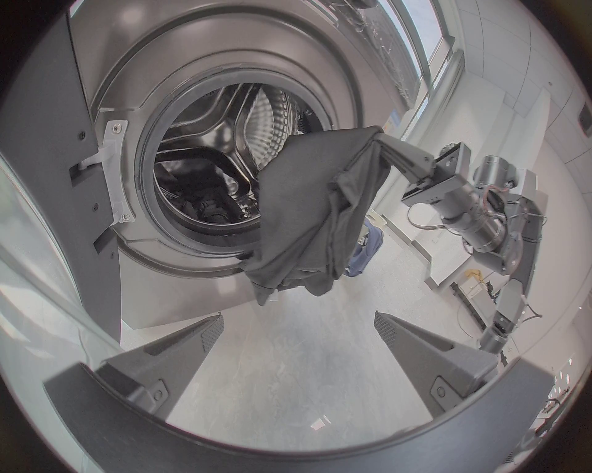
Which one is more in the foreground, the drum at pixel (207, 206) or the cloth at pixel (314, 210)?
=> the cloth
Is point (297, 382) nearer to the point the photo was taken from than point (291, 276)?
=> no
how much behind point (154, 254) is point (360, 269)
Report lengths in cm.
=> 53.9 cm
